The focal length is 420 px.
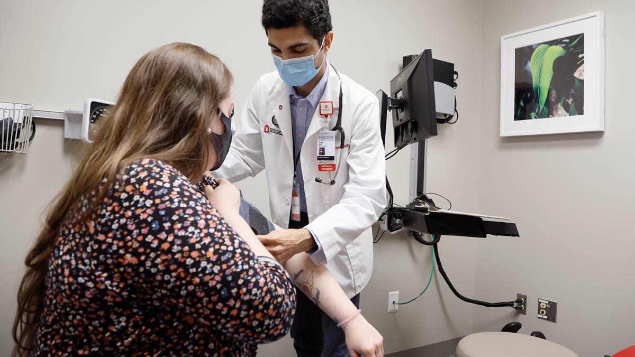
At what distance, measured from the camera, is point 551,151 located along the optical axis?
2.44m

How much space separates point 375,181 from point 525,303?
1758 millimetres

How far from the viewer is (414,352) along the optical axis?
2.60 meters

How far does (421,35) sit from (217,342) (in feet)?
7.73

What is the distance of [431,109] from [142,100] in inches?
44.6

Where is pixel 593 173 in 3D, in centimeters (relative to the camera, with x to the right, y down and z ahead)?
(147, -3, 225)

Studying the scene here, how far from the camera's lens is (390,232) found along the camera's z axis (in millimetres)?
2018

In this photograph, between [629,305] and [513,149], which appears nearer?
[629,305]

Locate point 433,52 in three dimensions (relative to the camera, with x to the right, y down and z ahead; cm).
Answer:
(73, -80, 267)

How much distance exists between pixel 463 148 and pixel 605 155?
80 centimetres

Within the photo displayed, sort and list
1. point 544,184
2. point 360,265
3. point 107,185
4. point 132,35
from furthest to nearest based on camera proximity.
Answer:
1. point 544,184
2. point 132,35
3. point 360,265
4. point 107,185

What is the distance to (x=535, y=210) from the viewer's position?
2.50 m

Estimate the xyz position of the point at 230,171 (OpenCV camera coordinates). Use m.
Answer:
(-0.31, -0.03, 1.51)

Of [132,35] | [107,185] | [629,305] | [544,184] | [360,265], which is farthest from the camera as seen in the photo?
[544,184]

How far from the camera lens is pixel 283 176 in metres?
1.50

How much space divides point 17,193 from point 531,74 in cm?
265

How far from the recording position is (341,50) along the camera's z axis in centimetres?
229

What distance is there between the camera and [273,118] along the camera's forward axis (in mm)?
1496

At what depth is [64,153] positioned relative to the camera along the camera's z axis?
1.66m

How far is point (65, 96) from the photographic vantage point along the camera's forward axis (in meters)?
1.63

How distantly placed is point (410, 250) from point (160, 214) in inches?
85.8

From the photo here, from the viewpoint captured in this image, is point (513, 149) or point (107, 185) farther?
point (513, 149)

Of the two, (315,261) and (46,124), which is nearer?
(315,261)
